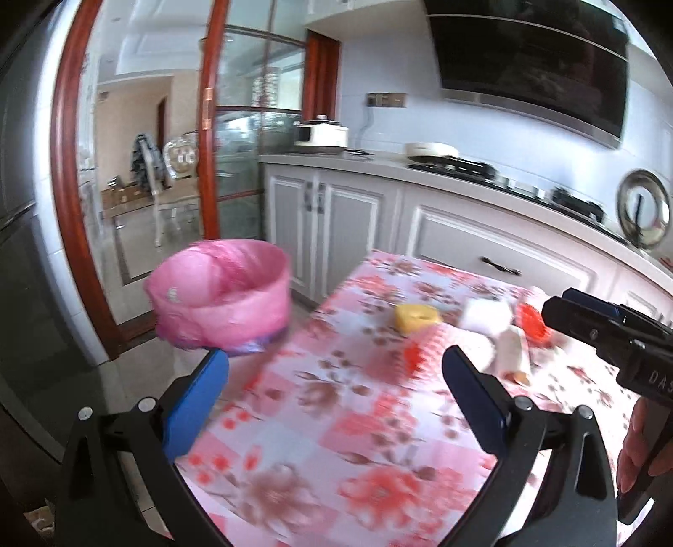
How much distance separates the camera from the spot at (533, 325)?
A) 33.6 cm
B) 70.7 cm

A

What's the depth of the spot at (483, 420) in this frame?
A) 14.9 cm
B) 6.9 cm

B

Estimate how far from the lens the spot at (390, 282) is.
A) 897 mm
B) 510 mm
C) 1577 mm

B

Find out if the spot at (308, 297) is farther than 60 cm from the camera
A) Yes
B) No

A

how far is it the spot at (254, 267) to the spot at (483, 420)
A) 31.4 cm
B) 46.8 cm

B

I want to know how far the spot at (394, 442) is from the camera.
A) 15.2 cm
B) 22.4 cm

B

